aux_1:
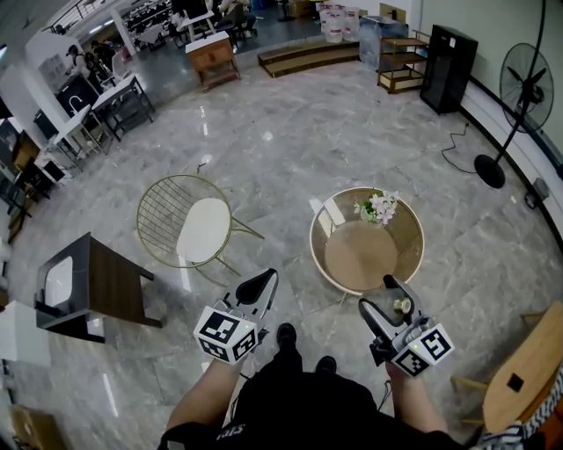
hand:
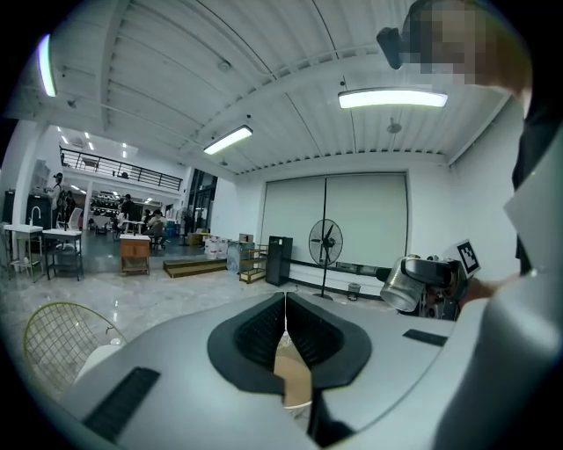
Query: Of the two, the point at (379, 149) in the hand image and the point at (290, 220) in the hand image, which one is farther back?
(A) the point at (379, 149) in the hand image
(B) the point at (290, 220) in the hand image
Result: B
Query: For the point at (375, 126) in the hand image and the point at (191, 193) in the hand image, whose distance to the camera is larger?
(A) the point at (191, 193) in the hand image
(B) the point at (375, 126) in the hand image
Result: A
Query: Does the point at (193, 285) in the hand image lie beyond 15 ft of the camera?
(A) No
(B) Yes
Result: A
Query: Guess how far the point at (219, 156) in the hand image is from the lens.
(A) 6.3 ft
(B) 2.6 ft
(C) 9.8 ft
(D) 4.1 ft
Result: C
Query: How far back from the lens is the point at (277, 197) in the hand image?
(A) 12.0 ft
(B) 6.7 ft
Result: A
